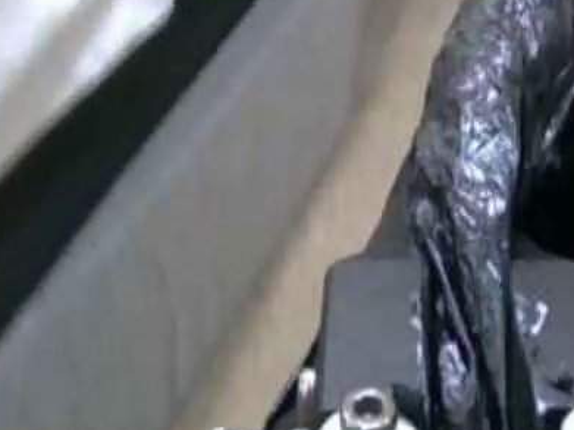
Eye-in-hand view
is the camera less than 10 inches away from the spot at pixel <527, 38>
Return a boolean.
True
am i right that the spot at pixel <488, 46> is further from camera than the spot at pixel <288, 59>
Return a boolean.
False
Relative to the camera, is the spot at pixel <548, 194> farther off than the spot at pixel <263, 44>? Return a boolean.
False
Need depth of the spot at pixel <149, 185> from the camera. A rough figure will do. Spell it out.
Twenty-three inches
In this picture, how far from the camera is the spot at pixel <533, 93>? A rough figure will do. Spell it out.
Five inches
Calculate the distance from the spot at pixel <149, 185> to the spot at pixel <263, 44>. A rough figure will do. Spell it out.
Eight inches
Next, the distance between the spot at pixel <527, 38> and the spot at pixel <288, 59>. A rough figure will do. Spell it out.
Twenty-five inches
